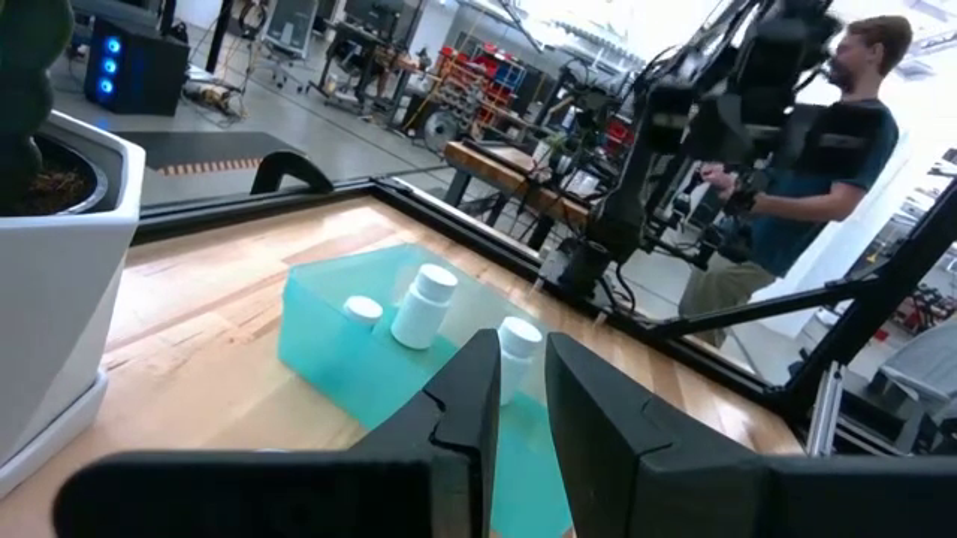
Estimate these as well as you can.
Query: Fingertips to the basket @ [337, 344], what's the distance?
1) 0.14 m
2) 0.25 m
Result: 2
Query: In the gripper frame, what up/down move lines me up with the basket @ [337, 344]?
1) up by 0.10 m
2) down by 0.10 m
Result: 2
